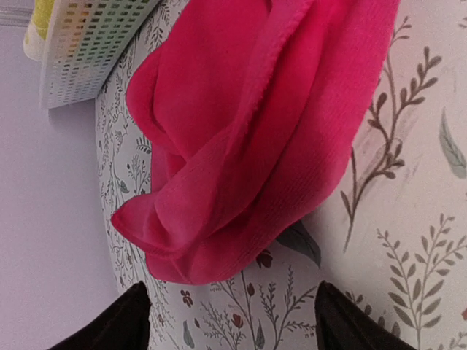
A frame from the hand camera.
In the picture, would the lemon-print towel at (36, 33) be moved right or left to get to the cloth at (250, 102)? Right
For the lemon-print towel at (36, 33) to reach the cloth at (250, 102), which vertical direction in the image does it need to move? Down
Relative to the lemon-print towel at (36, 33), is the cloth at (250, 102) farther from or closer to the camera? Closer
